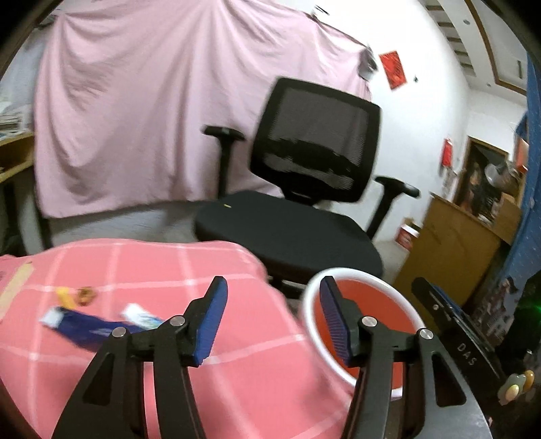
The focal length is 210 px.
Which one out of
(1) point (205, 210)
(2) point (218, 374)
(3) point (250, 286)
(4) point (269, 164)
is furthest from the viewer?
(4) point (269, 164)

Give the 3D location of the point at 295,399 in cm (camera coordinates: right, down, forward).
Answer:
(2.2, 15.6, 14.0)

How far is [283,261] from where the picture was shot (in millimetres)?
417

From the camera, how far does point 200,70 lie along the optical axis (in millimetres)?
667

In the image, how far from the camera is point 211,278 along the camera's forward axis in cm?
25.4

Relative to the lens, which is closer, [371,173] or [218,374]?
[218,374]

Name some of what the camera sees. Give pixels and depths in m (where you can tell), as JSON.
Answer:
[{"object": "wall", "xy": [417, 118], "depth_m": 1.443}, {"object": "brown wooden cabinet", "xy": [450, 246]}, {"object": "pale wooden stick", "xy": [15, 288]}, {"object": "yellow strip", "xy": [66, 297]}]

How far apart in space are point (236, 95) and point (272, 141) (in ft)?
1.10

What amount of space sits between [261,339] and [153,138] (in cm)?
89.0

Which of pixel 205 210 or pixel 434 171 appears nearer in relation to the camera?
pixel 205 210

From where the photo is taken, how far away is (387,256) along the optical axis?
175.3 cm

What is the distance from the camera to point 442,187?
2.38 metres

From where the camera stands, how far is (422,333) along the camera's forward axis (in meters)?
0.06

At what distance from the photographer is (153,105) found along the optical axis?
2.185 feet

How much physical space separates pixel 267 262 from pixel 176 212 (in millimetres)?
732

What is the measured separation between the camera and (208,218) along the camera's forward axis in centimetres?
47.6

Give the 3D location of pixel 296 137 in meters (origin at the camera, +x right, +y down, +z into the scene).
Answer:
(0.092, -0.340, 0.724)

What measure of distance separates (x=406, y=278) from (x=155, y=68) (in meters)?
1.50
